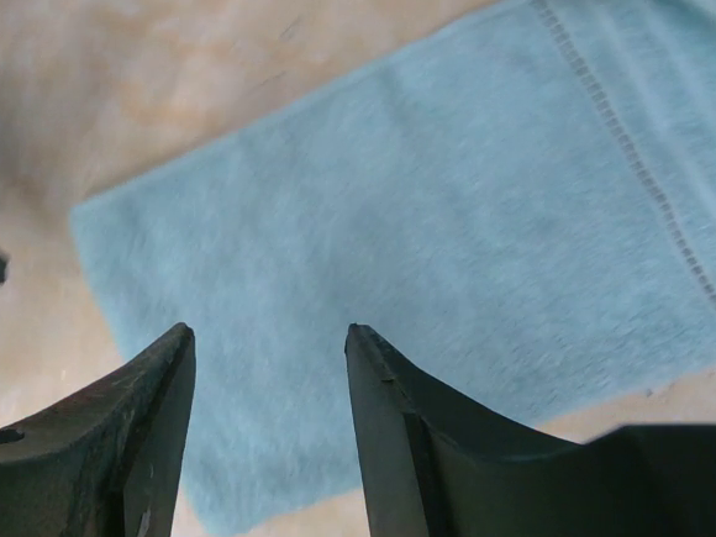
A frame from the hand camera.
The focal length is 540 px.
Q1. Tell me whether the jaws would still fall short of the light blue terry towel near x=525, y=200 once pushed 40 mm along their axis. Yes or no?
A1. yes

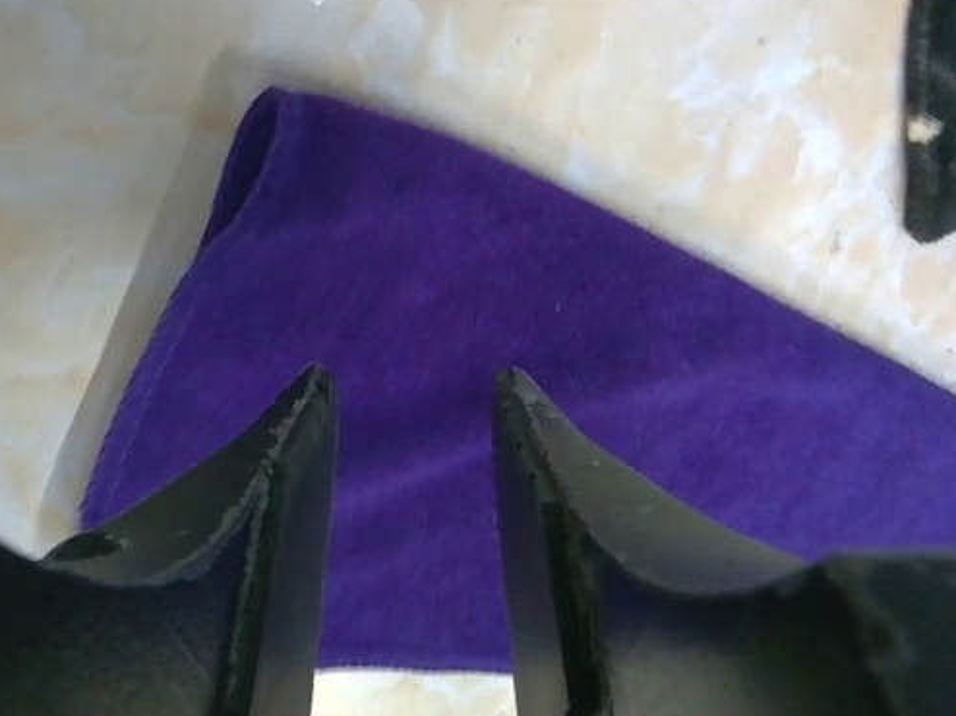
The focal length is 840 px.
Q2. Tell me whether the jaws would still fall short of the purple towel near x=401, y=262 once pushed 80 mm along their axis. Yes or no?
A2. no

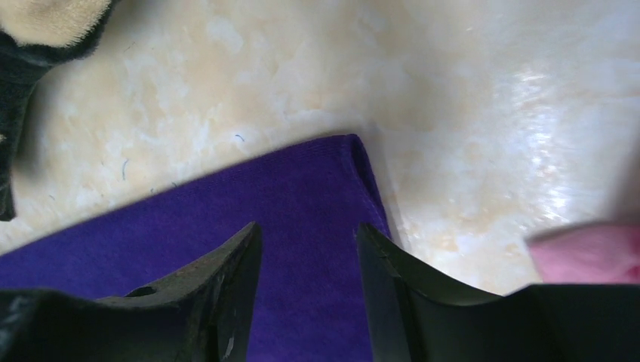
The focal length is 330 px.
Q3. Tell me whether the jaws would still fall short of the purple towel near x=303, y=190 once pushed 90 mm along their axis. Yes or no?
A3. no

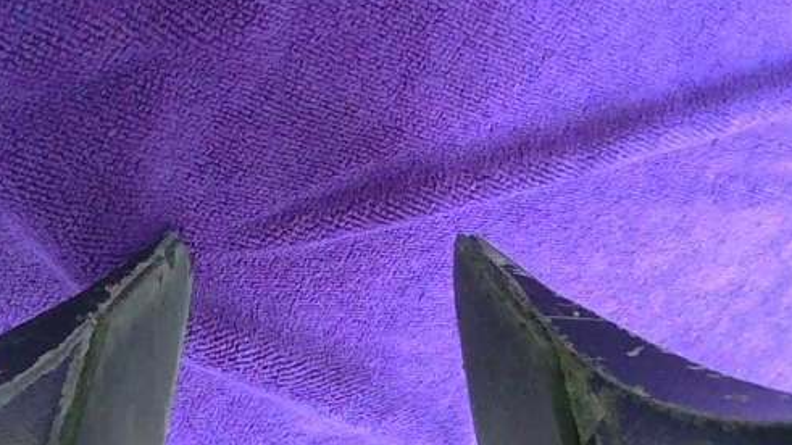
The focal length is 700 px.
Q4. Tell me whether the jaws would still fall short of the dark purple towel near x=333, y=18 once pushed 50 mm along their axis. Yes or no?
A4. no

